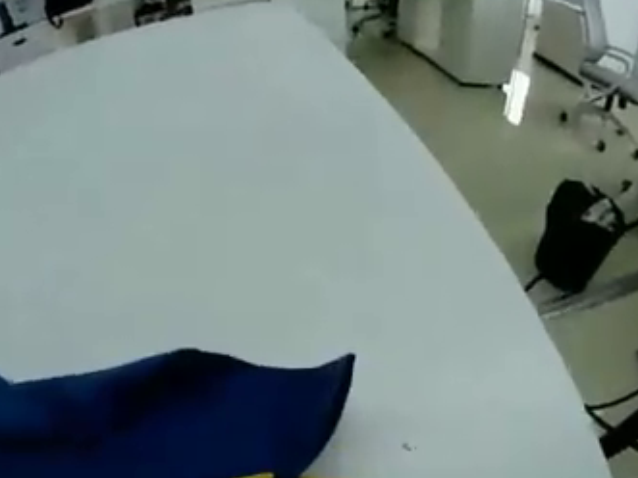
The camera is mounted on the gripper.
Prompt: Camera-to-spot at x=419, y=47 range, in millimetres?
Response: around 2826 millimetres

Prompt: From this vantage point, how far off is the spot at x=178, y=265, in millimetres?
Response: around 216 millimetres

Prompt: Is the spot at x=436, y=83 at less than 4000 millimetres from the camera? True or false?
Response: true

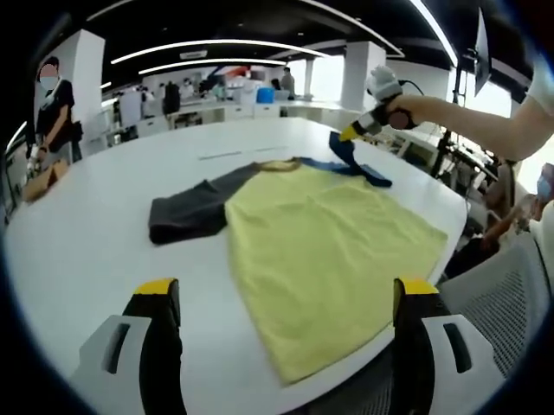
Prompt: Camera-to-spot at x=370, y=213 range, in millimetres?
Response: around 319 millimetres

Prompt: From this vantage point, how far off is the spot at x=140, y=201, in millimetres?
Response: around 309 millimetres

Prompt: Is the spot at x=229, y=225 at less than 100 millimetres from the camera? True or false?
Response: false

